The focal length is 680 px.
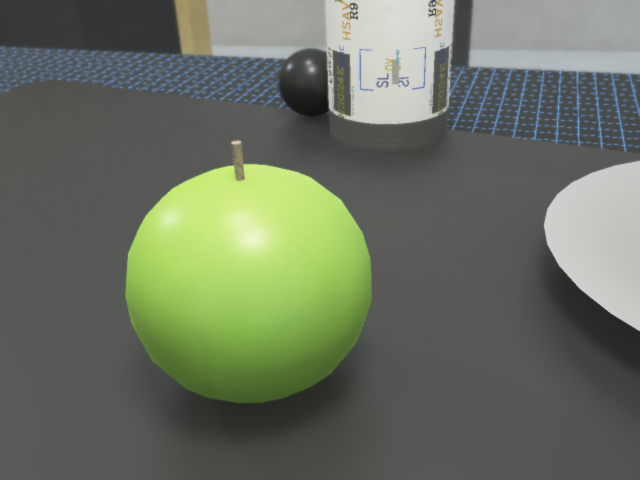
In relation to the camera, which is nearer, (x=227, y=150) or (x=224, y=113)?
(x=227, y=150)

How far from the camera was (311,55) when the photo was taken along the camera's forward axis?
389 mm

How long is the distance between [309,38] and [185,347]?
12.755 ft

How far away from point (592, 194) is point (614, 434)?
12.0cm

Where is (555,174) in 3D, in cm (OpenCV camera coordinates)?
(11.3, -3.1, 32.4)

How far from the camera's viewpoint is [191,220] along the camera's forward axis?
16.6 centimetres

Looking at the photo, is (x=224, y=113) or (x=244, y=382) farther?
(x=224, y=113)

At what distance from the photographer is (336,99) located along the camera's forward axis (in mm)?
362

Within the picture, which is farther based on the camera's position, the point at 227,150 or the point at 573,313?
the point at 227,150

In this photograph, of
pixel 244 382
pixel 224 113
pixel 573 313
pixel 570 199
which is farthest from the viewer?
pixel 224 113

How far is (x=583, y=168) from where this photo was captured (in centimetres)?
32.8

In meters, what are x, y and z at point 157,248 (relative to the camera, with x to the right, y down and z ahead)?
(-0.040, 0.002, 0.167)

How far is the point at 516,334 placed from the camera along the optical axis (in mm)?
217

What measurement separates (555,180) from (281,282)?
0.202 metres

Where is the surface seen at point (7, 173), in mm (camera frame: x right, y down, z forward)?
(-163, -35, 352)

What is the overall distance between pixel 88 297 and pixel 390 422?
124 millimetres

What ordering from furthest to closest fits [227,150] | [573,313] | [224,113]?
[224,113]
[227,150]
[573,313]

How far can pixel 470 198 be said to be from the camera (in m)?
0.305

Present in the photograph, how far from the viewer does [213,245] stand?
16.0cm

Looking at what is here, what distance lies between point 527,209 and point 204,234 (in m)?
0.176

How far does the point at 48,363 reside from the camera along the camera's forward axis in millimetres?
213

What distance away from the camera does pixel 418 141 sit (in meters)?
0.358

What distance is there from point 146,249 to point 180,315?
0.067ft
